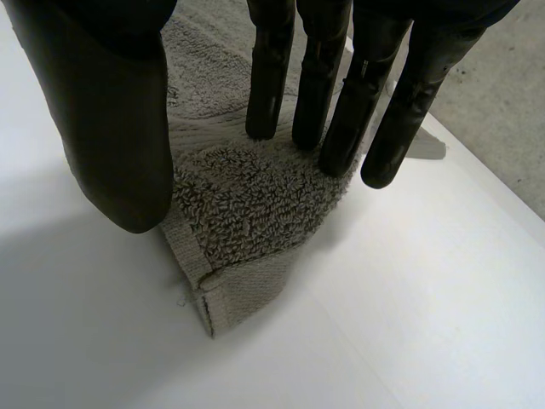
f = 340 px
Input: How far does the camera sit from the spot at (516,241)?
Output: 35.4 cm
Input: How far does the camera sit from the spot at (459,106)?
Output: 55.6 cm
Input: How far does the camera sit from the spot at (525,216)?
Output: 46.9 cm
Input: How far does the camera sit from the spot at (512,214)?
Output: 42.8 cm
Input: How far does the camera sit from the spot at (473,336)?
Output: 18.5 cm
